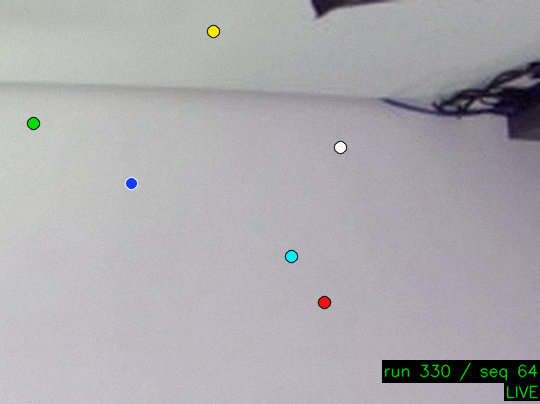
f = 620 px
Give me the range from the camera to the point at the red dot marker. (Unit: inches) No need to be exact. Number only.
32
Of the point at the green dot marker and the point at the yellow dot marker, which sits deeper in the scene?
point at the green dot marker
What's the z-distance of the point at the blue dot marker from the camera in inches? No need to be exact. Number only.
30
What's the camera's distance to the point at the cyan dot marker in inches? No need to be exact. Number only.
32
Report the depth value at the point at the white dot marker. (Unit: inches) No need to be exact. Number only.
33
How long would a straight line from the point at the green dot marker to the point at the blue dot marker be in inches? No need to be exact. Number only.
6
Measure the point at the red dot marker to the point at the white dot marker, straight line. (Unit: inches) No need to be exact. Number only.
8
